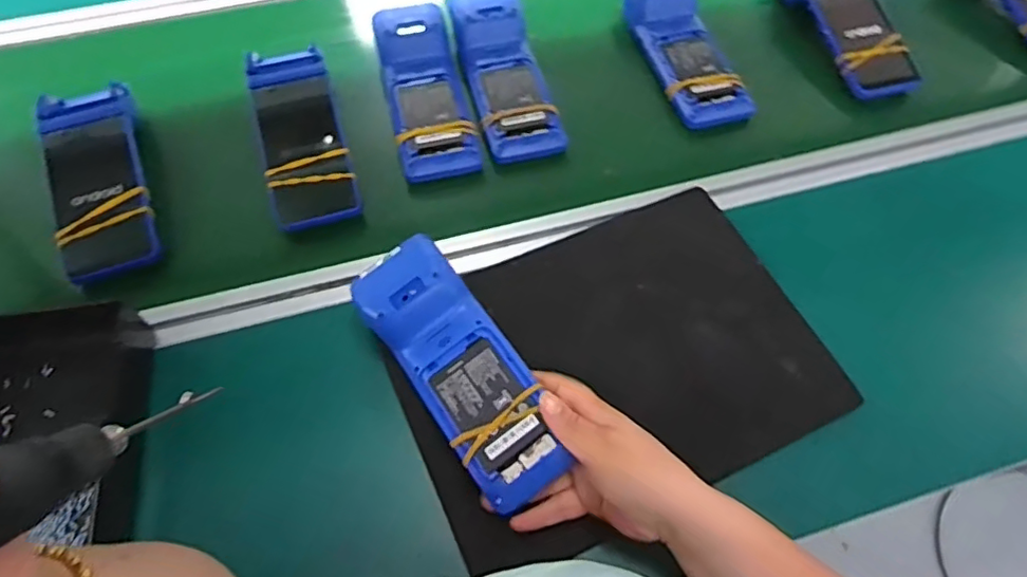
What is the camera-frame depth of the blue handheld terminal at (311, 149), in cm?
63.0
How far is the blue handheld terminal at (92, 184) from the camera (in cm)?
60.1
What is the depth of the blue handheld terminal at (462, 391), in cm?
48.6
